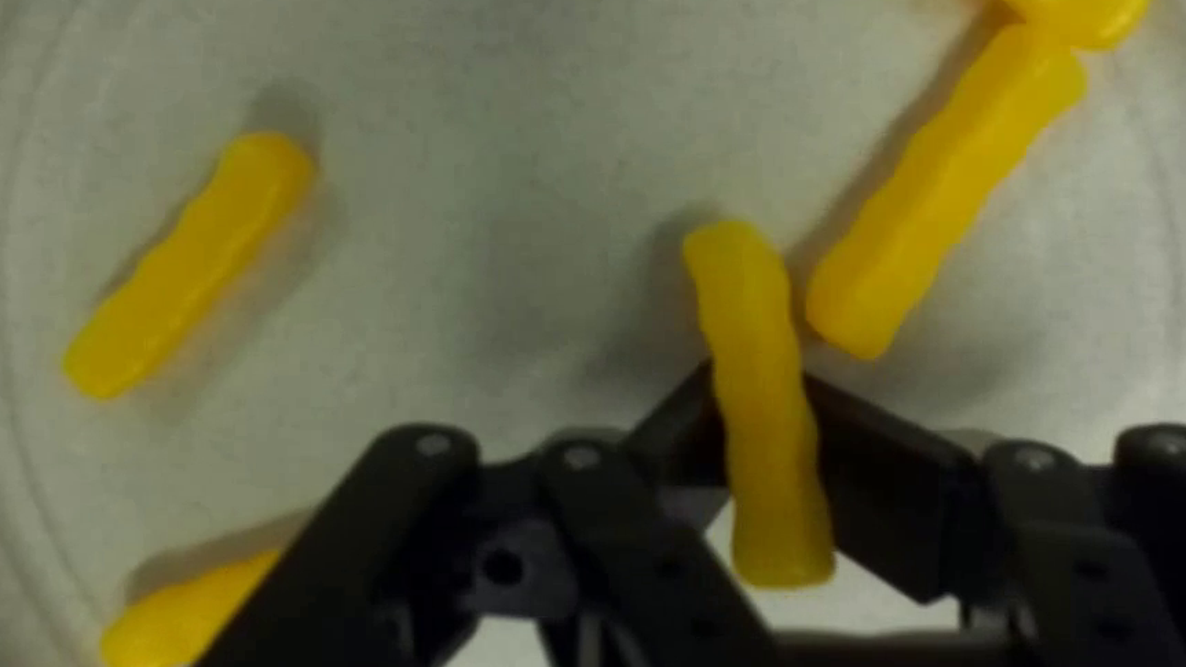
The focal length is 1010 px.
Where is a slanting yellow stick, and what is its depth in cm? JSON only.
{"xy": [783, 542], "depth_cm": 10.1}
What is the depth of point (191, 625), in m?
0.17
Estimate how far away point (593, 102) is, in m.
0.16
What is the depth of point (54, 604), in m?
0.18
